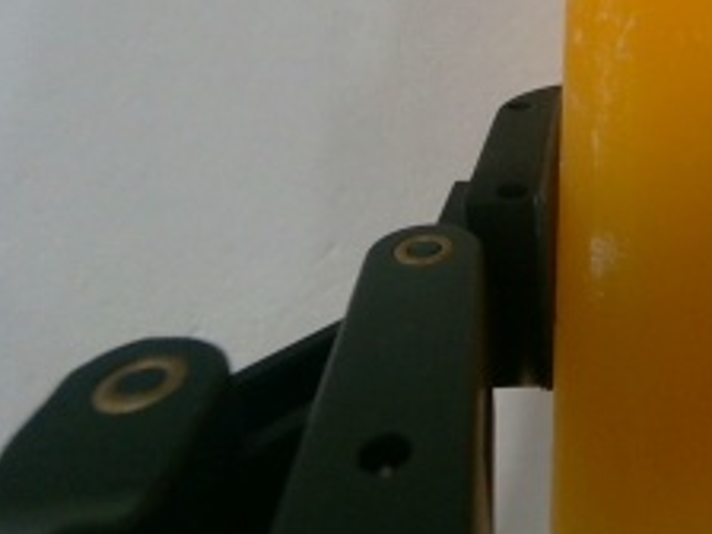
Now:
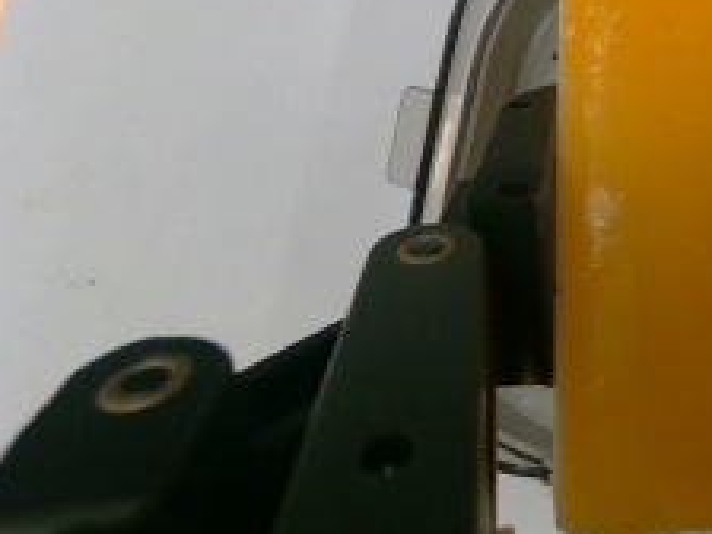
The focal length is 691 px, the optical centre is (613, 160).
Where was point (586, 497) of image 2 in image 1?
moved
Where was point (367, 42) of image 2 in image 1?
out of view
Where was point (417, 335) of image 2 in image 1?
on the gripper
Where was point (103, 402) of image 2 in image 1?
on the gripper
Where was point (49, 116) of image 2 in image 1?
out of view
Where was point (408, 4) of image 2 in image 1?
out of view
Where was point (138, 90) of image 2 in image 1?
out of view
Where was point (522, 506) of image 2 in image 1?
out of view
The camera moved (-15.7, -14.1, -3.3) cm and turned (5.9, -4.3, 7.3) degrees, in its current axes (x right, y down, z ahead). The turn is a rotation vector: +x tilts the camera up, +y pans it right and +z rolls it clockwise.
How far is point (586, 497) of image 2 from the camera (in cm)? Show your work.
Same point in image 1: it moved, so can't triangulate
Estimated depth ≈ 7.7 cm
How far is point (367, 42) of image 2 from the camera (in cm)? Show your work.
Same point in image 1: out of view, so can't triangulate
Estimated depth ≈ 21.0 cm
